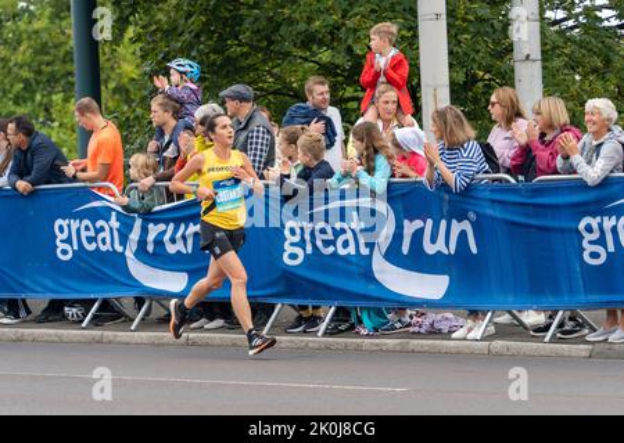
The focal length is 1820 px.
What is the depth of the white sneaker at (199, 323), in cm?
1720.3
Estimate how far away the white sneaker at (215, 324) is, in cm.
1714.1
